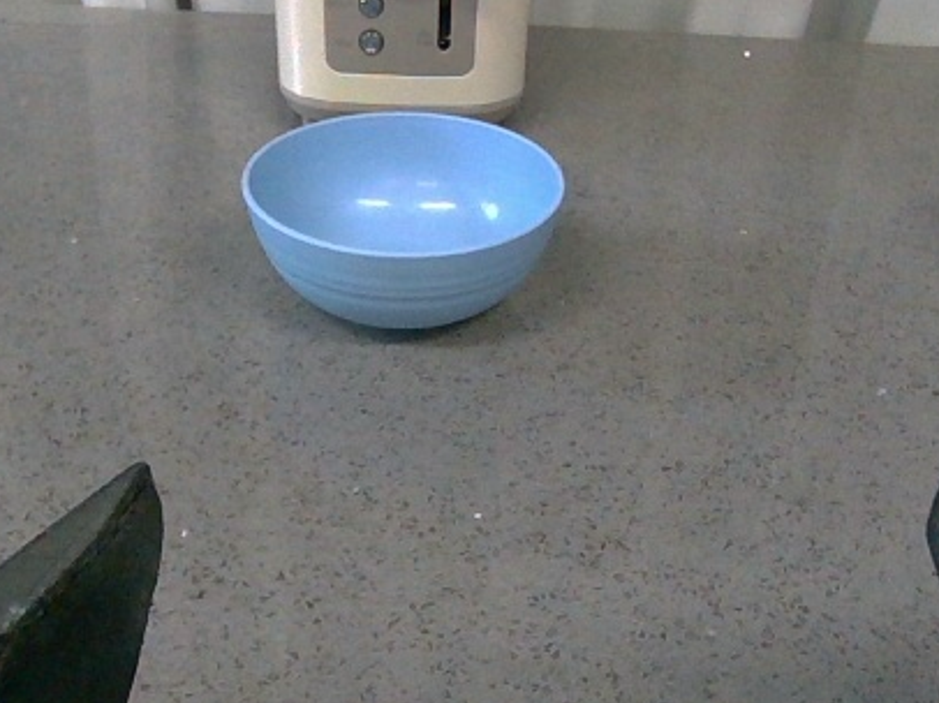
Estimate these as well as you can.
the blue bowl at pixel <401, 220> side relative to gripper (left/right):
Left
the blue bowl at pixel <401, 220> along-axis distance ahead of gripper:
13 in
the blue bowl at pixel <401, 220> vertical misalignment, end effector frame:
Down 5 in
